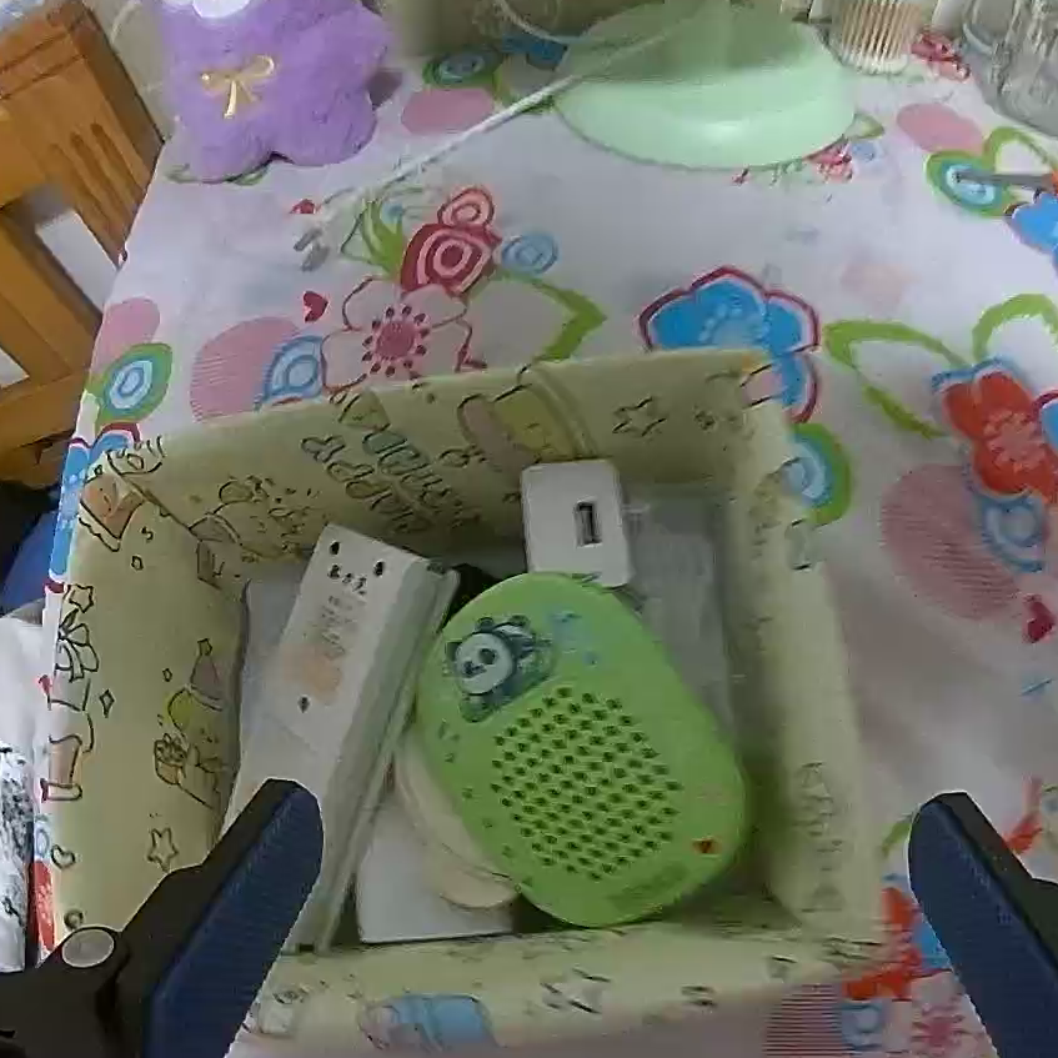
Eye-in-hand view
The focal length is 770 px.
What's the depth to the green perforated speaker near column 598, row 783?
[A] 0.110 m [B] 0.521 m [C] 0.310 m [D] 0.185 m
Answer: D
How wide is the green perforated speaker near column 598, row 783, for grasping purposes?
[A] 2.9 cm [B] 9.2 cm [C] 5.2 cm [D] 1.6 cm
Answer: B
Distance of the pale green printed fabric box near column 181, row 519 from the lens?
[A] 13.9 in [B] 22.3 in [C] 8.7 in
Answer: C
